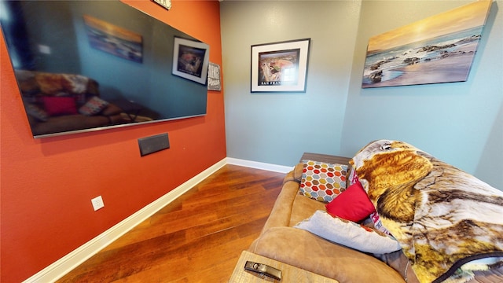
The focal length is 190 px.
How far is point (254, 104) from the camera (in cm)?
274.0
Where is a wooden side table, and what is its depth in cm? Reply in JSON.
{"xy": [325, 158], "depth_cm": 197.9}
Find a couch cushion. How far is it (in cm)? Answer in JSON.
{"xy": [348, 233], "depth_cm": 91.7}
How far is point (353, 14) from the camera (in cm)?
205.1
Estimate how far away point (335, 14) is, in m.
2.119
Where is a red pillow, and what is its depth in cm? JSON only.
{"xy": [351, 204], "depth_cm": 121.6}
